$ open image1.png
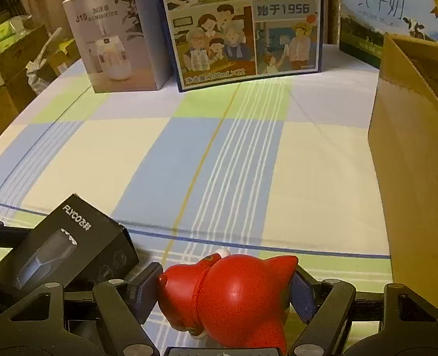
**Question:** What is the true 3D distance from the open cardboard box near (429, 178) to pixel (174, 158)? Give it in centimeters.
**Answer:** 25.2 cm

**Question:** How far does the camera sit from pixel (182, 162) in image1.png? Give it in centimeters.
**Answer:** 31.4 cm

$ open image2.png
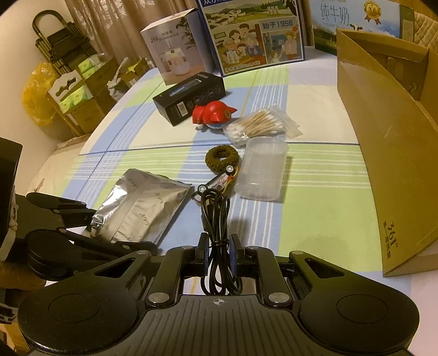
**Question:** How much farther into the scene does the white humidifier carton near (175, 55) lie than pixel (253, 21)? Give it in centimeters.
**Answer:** 8.9 cm

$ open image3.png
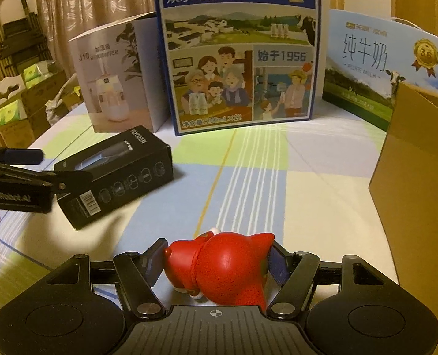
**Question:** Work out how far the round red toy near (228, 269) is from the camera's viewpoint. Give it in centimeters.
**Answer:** 10.0 cm

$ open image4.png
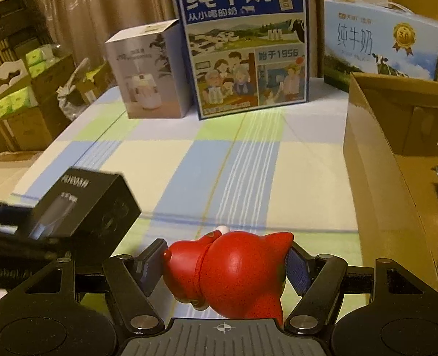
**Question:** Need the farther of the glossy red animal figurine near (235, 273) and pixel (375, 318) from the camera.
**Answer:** the glossy red animal figurine near (235, 273)

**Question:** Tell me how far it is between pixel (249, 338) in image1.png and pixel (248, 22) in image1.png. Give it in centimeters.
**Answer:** 38.1 cm

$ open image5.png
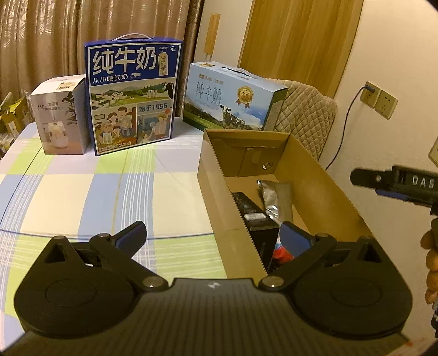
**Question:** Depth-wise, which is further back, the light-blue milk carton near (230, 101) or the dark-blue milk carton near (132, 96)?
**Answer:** the light-blue milk carton

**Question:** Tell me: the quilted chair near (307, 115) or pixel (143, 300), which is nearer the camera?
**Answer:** pixel (143, 300)

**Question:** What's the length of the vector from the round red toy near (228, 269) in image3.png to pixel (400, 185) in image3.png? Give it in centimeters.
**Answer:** 17.1 cm

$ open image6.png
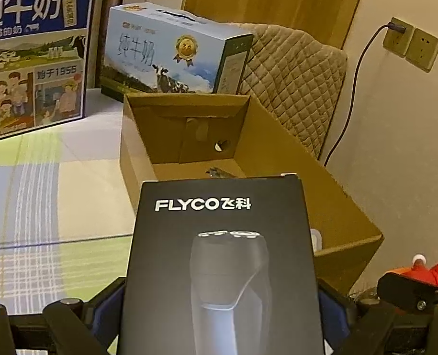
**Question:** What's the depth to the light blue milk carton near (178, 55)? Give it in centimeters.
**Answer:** 64.1 cm

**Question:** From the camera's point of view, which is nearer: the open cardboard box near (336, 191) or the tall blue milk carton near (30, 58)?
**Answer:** the open cardboard box

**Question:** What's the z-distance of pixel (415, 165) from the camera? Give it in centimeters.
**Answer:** 80.9 cm

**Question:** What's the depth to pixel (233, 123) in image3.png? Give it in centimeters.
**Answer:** 33.9 cm

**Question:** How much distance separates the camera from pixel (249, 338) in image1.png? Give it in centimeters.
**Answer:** 9.8 cm

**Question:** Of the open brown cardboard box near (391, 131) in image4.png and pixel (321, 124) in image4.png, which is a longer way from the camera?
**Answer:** pixel (321, 124) in image4.png

